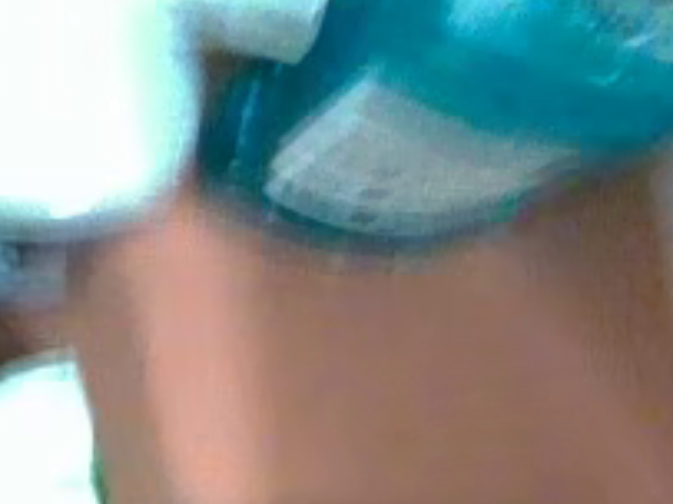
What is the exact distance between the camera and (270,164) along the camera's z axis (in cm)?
24.6

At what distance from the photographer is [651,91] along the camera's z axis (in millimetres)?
177

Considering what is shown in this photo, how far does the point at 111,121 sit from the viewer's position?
0.170 metres

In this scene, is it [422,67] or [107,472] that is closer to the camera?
[422,67]

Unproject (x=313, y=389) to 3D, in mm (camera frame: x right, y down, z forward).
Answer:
(-7, 35, 279)

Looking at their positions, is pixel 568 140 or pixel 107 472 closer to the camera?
pixel 568 140

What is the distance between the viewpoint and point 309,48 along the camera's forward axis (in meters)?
0.202

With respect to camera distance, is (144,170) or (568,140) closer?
(144,170)

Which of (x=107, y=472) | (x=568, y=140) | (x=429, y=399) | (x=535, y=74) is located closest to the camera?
(x=535, y=74)

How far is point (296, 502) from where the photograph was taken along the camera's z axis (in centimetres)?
27.1

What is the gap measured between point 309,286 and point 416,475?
0.184 ft

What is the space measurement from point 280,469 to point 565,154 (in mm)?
112

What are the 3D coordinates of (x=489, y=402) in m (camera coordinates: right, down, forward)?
(0.039, 0.040, 0.296)

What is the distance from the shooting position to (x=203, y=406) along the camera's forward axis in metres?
0.268

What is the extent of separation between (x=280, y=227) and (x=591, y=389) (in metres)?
0.085

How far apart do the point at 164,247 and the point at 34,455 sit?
0.071 meters

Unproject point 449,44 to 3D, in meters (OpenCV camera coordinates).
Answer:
(0.016, -0.031, 0.169)

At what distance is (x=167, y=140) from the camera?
17.9 centimetres

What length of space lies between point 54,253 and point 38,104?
2.49 inches

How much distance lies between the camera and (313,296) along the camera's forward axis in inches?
11.22

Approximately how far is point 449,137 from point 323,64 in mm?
27

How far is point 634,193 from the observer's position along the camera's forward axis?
24.7 centimetres

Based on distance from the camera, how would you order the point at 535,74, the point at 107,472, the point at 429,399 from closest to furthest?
the point at 535,74 < the point at 107,472 < the point at 429,399
